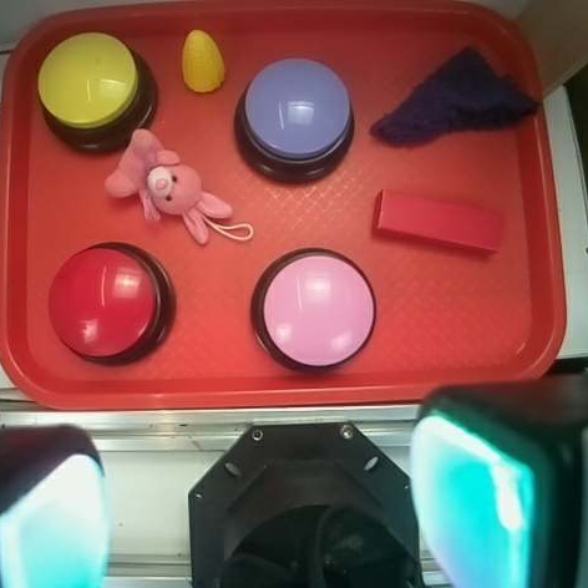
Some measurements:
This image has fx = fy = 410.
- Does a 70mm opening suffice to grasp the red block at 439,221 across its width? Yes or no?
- Yes.
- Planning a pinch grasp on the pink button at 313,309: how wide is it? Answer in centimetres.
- 8cm.
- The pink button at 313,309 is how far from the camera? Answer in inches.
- 11in.
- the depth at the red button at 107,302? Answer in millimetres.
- 267mm.
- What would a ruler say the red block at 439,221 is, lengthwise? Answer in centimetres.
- 10cm.
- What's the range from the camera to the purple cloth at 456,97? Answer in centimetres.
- 30cm.
